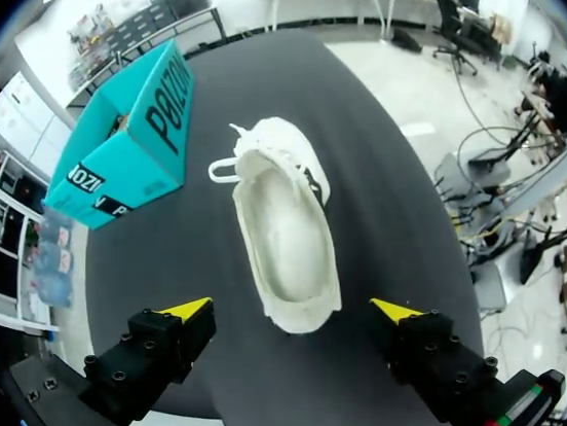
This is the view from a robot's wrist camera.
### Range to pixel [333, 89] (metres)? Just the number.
0.394

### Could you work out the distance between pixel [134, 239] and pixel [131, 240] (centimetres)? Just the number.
0.7

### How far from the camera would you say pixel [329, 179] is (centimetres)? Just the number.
30.8

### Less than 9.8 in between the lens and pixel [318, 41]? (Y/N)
N

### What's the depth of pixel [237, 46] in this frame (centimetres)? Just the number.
57.4

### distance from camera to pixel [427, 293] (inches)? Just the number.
8.7

